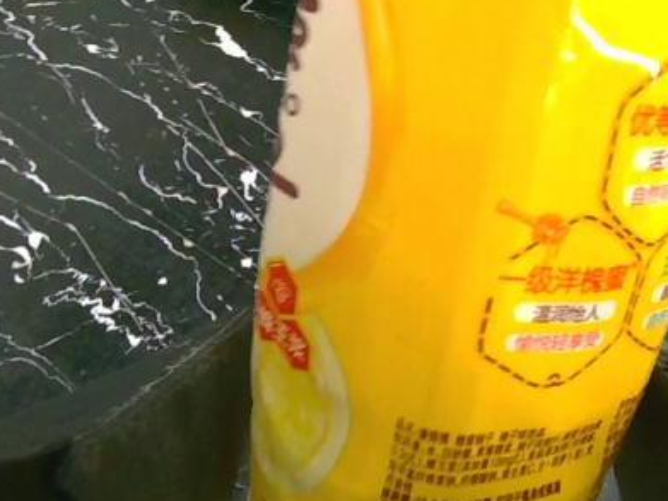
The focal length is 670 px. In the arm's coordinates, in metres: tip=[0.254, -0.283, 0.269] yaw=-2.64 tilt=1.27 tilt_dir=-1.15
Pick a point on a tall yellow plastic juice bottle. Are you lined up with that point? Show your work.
Tall yellow plastic juice bottle: pixel (530, 9)
Spot straight below the gripper: (424, 328)
Error right in the picture ≈ -0.013 m (as if seen from straight overhead; perspective puts the point's pixel right of the landing spot)
Error up in the picture ≈ 0.006 m
Picture right, in the arm's axes = (cos(yaw), sin(yaw)) = (cos(-2.64), sin(-2.64)) = (-0.877, -0.481)
Picture up, in the arm's axes = (-sin(yaw), cos(yaw)) = (0.481, -0.877)
Move = error right * picture right + error up * picture up = -0.013 * (-0.877, -0.481) + 0.006 * (0.481, -0.877) = (0.014, 0.001) m
New position = tip + move = (0.254, -0.283) + (0.014, 0.001) = (0.268, -0.282) m
Length of the move = sqrt(0.014^2 + 0.001^2) = 0.014 m
Lined up (within 0.02 m)? 0.014 < 0.02, so yes
